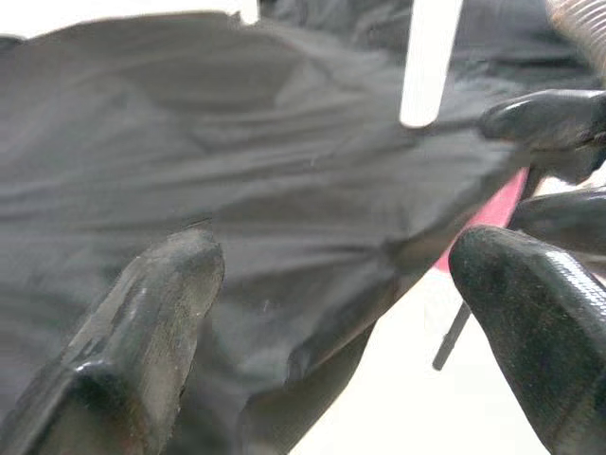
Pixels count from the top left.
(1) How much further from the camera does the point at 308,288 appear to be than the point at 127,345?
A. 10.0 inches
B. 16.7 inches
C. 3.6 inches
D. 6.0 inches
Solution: D.
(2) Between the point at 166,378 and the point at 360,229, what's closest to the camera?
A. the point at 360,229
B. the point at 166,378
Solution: B.
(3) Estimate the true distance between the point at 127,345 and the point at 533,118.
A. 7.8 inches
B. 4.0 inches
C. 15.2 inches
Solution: A.
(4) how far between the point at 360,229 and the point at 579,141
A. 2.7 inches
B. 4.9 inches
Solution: B.
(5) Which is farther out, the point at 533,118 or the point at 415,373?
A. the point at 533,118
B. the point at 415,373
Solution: B.
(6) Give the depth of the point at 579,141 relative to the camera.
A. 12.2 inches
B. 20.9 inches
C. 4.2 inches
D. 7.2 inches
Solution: D.
